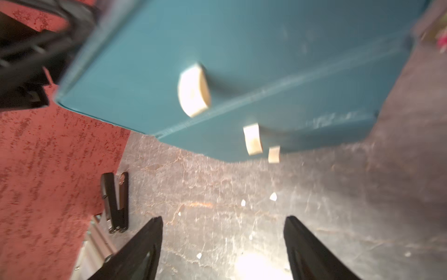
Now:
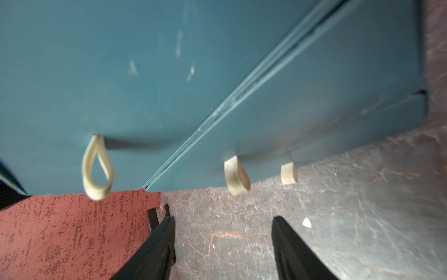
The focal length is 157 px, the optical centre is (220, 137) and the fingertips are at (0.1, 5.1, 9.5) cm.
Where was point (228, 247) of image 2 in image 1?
[195, 214]
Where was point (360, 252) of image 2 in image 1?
[306, 217]
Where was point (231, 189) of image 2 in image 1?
[249, 149]
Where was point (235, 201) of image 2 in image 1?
[212, 176]
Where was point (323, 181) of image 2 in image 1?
[292, 168]
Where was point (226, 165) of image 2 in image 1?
[246, 130]
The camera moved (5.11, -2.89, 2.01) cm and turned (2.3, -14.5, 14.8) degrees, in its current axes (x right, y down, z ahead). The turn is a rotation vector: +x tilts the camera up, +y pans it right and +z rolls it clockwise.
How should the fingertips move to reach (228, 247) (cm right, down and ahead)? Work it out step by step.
Match in image 1: (195, 214)
Lens distortion: small
With the camera's turn undone = (195, 214) rotated by (-2.3, 14.5, -14.8) degrees = (256, 221)
Disparity in x = 256 - 228 = 28 px
Pixels from centre = 256 - 220 = 36 px
Depth = (focal length * move right - pixels from centre * move ahead) / disparity = (157 * 5.11 - 36 * 2.01) / 28 = (802.27 - 72.36) / 28 = 729.91 / 28 = 26.1 cm
Right of the camera ~ 1.2 cm
Down from the camera ~ 17.0 cm
Offset = (right, down, depth) - fingertips = (1.2, 17.0, 26.1) - (0.1, 5.1, 9.5) = (1.1, 11.9, 16.6) cm
Between the fingers? no
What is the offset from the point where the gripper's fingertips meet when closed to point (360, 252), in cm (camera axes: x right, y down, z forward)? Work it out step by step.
Match in image 1: (306, 217)
Lens distortion: small
With the camera's turn undone = (306, 217) rotated by (-2.3, 14.5, -14.8) degrees = (395, 207)
Disparity in y = 207 - 252 = -45 px
Pixels from centre = 207 - 137 = 70 px
Depth = (focal length * move down - pixels from centre * move ahead) / disparity = (157 * (-2.89) - 70 * 2.01) / (-45) = (-453.73 - 140.7) / (-45) = -594.43 / (-45) = 13.2 cm
Right of the camera ~ 11.8 cm
Down from the camera ~ 9.1 cm
Offset = (right, down, depth) - fingertips = (11.8, 9.1, 13.2) - (0.1, 5.1, 9.5) = (11.7, 4.0, 3.7) cm
Between the fingers? no
